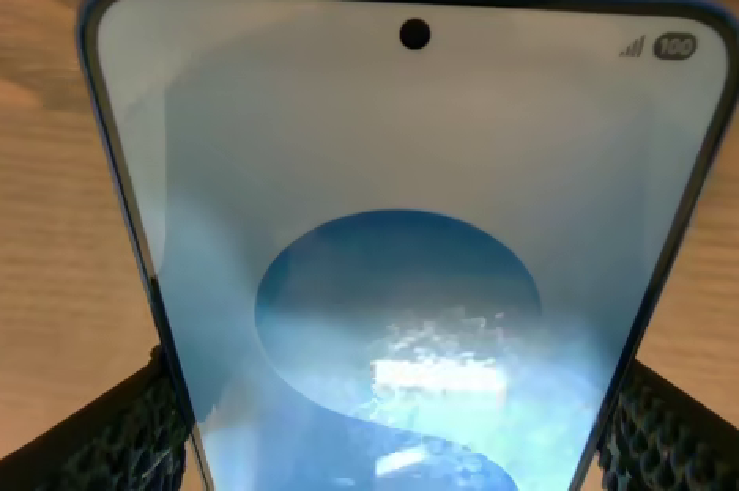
planar fingertip move to the phone near (412, 151) (millimeters) = right: 3, up: 48
measured depth of the phone near (412, 151) (millimeters) = 71
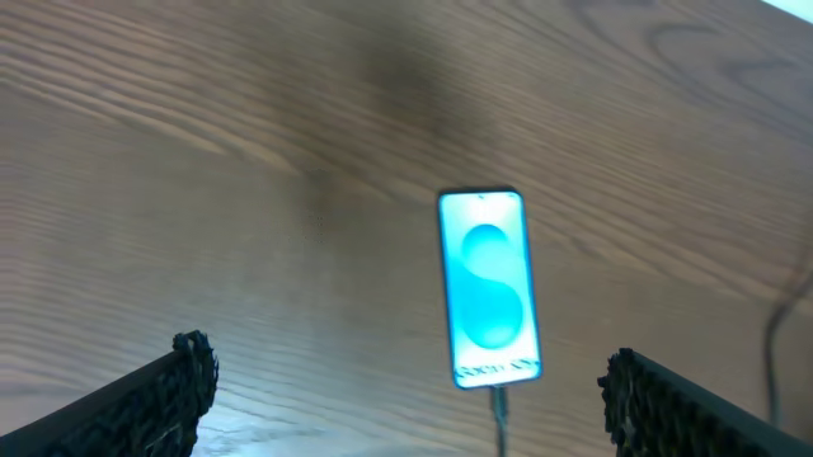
measured depth of the phone near (496, 347) (millimeters) = 330
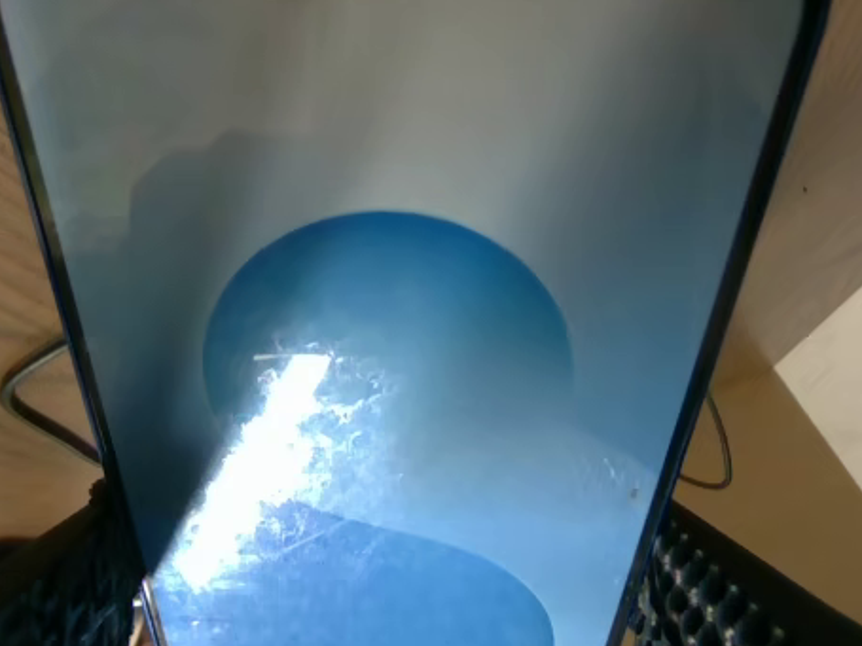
measured depth of the phone near (398, 184) (millimeters) = 73
